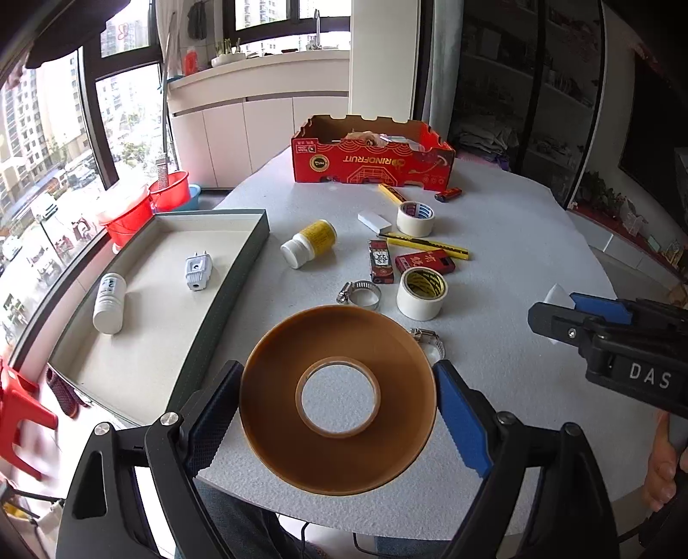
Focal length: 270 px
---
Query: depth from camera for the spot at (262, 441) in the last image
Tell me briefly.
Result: It's roughly 0.088 m from the lens.
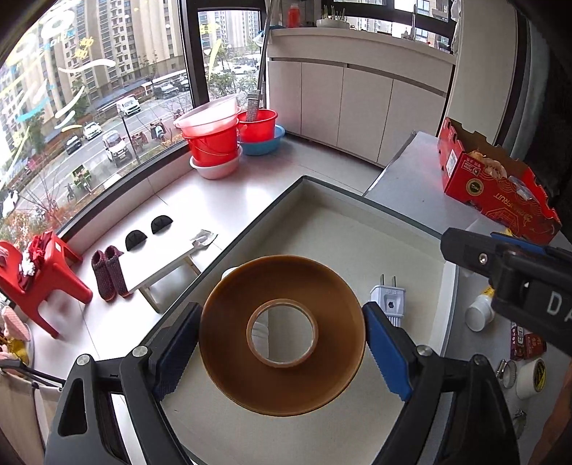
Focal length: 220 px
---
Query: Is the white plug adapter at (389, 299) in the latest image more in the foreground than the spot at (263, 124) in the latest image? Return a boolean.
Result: True
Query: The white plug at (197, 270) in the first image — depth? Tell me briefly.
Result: About 0.268 m.
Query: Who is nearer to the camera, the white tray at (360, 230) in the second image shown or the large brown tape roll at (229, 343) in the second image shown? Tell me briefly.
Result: Looks like the large brown tape roll.
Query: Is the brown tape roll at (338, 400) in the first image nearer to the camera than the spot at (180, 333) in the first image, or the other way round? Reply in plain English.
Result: The brown tape roll at (338, 400) in the first image, it seems.
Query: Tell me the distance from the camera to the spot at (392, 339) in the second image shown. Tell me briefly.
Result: That's 0.075 m.
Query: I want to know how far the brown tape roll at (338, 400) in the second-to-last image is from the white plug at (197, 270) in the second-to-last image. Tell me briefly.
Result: It's about 0.205 m.
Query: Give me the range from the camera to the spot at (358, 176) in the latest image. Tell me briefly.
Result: Depth: 1.252 m.
